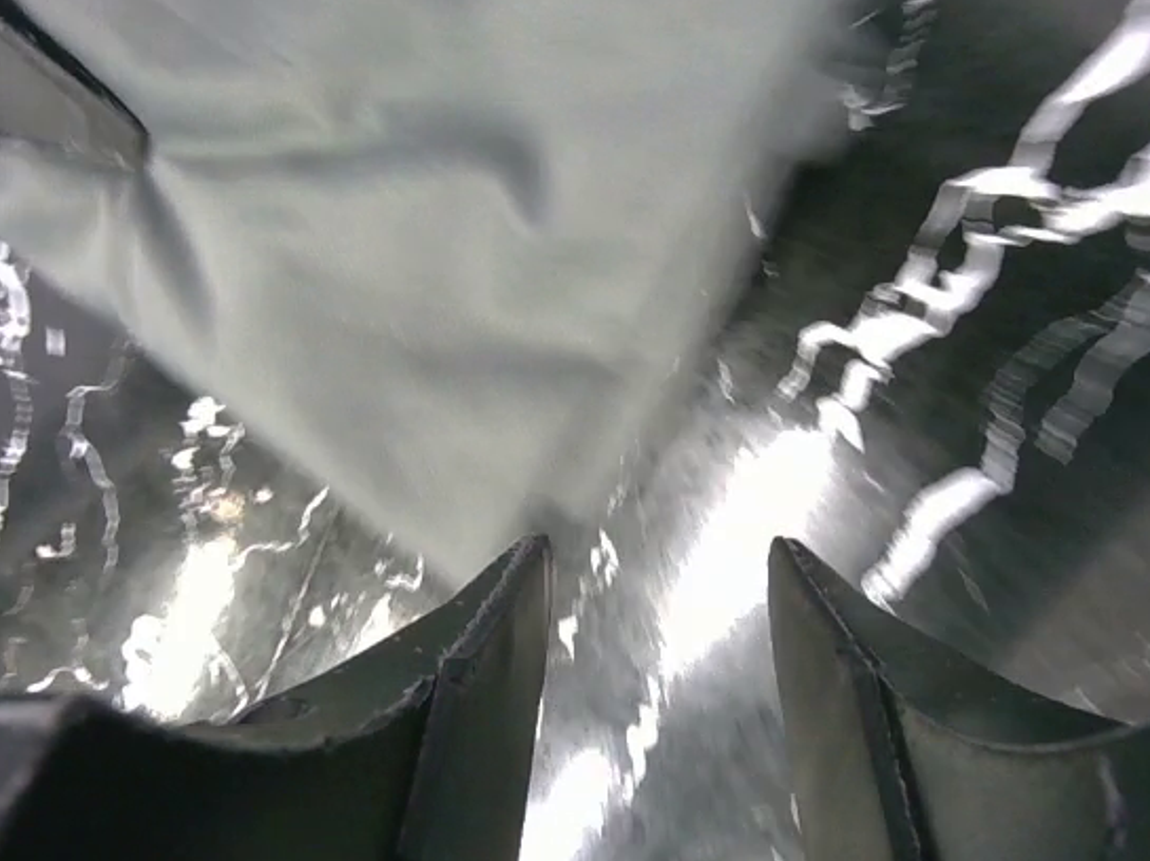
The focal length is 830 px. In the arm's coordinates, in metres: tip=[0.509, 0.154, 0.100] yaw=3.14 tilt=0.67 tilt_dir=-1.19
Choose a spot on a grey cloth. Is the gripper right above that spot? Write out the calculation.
Grey cloth: at (431, 226)
Spot straight below the gripper: (755, 436)
Offset right in the picture ~ -0.080 m
Offset up in the picture ~ 0.059 m
Picture right, in the arm's axes = (cos(yaw), sin(yaw)) = (cos(3.14), sin(3.14)) = (-1.000, 0.002)
Picture up, in the arm's axes = (-sin(yaw), cos(yaw)) = (-0.002, -1.000)
Move = offset right * picture right + offset up * picture up = -0.080 * (-1.000, 0.002) + 0.059 * (-0.002, -1.000) = (0.080, -0.059) m
Target = tip + move = (0.509, 0.154) + (0.080, -0.059) = (0.589, 0.095) m
Length of the move = sqrt(0.080**2 + (-0.059)**2) = 0.099 m
Lined up (within 0.02 m)? 0.099 >= 0.02, so no
